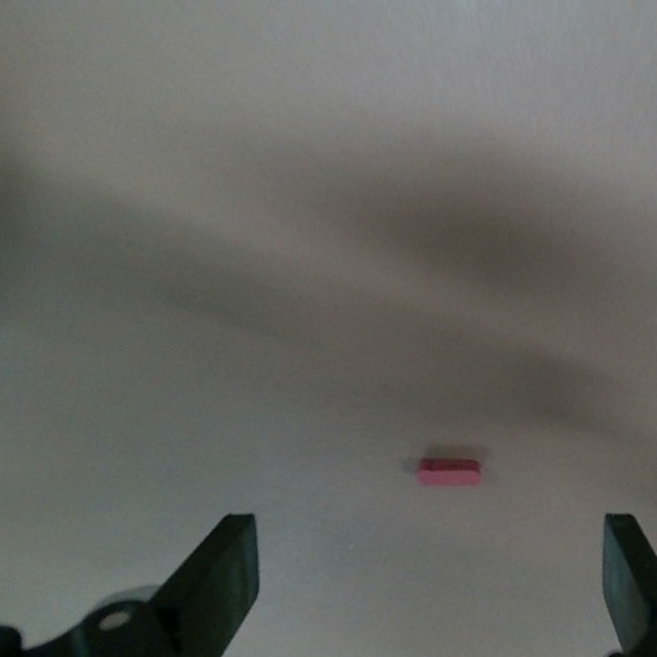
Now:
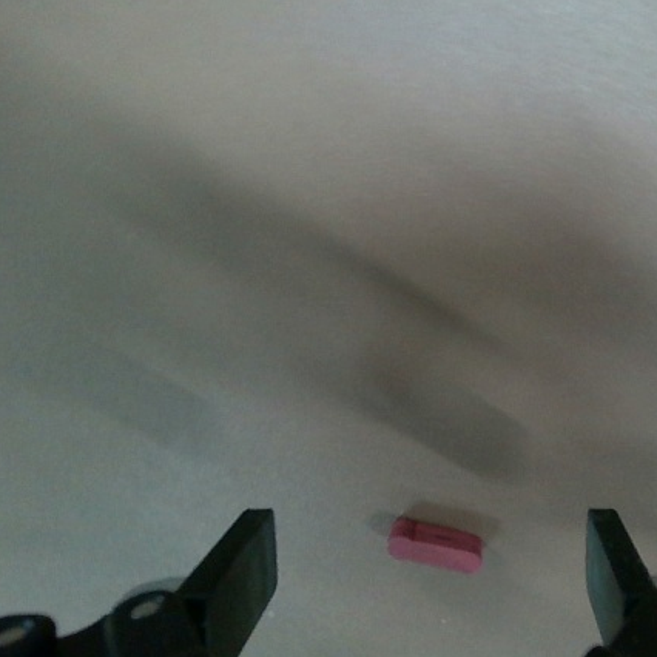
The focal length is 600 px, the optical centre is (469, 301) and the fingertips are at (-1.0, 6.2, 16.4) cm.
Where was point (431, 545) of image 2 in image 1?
[445, 472]
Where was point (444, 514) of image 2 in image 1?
[450, 450]
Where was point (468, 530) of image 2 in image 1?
[468, 458]
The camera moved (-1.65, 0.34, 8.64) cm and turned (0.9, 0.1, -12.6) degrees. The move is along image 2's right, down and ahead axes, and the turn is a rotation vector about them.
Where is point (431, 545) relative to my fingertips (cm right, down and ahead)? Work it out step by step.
Same point in image 1: (445, 472)
Lens distortion: small
Without the rotation = (445, 472) rotated by (-0.9, -0.1, 12.6) degrees = (406, 473)
Shift in y = 473 − 545 = -72 px
Pixels from centre = 473 − 301 = 172 px
Depth = (focal length × move down − pixels from centre × move ahead) ÷ shift = (600 × 0.34 − 172 × 8.64) ÷ (-72) = (204 − 1486.08) ÷ (-72) = -1282.08 ÷ (-72) = 17.8 cm
Right of the camera = (x − centre x) × depth ÷ focal length = (431 − 469) × 17.8 ÷ 600 = -1.1 cm
Down from the camera = (y − centre y) × depth ÷ focal length = (545 − 301) × 17.8 ÷ 600 = 7.2 cm
From the fingertips = (right, down, depth) − fingertips = (-1.1, 7.2, 17.8) − (-1.0, 6.2, 16.4) = (-0.1, 1.0, 1.4) cm
Would the fingertips close on that exact spot? maybe
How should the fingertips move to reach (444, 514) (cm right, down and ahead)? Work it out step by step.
Same point in image 1: (450, 450)
Lens distortion: small
Without the rotation = (450, 450) rotated by (-0.9, -0.1, 12.6) degrees = (416, 452)
Shift in y = 452 − 514 = -62 px
Pixels from centre = 452 − 301 = 151 px
Depth = (focal length × move down − pixels from centre × move ahead) ÷ shift = (600 × 0.34 − 151 × 8.64) ÷ (-62) = (204 − 1304.64) ÷ (-62) = -1100.64 ÷ (-62) = 17.8 cm
Right of the camera = (x − centre x) × depth ÷ focal length = (444 − 469) × 17.8 ÷ 600 = -0.7 cm
Down from the camera = (y − centre y) × depth ÷ focal length = (514 − 301) × 17.8 ÷ 600 = 6.3 cm
From the fingertips = (right, down, depth) − fingertips = (-0.7, 6.3, 17.8) − (-1.0, 6.2, 16.4) = (0.3, 0.1, 1.4) cm
Would the fingertips close on that exact spot? maybe
